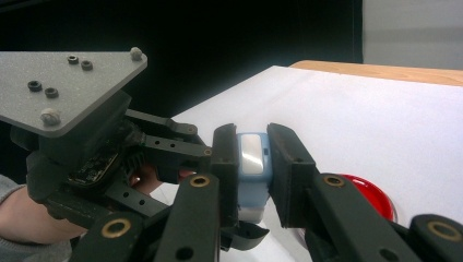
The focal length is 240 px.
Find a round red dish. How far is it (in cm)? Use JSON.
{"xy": [374, 193], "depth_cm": 20.2}
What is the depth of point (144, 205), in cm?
12.5
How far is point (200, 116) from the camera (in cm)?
48.1
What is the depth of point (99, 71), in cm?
10.6
